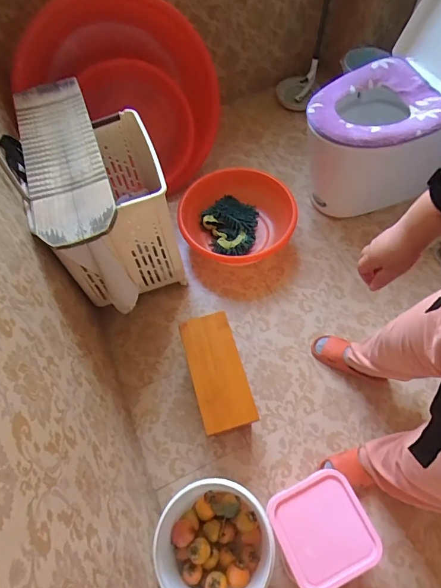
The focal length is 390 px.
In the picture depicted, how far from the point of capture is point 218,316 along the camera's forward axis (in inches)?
47.17

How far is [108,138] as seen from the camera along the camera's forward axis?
1259 mm

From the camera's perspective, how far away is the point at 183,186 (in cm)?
190.3

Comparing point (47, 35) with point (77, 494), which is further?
point (47, 35)

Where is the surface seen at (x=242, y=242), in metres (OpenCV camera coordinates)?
(0.083, -0.193, 1.450)

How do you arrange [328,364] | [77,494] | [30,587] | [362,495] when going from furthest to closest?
[328,364], [362,495], [77,494], [30,587]

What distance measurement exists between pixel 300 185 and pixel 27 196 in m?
1.05

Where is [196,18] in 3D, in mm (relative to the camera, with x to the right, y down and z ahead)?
(-101, -1169, 1630)

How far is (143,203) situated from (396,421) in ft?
3.20

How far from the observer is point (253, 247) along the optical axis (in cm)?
147.8

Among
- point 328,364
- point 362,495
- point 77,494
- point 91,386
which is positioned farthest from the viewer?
point 328,364

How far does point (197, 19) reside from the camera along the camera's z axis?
162.8cm

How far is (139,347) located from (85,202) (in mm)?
562

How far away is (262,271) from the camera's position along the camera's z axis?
1429 mm

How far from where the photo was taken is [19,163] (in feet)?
3.51

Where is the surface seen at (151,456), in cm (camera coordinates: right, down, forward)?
(-21.0, 49.1, 118.6)

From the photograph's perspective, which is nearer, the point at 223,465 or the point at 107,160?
the point at 223,465

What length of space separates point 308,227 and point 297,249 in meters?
0.10

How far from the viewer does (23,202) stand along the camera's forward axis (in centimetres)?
100.5

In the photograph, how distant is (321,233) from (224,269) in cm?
41.0

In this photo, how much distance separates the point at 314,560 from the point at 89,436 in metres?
0.56

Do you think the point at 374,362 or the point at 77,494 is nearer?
the point at 77,494

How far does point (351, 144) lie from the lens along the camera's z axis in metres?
1.19
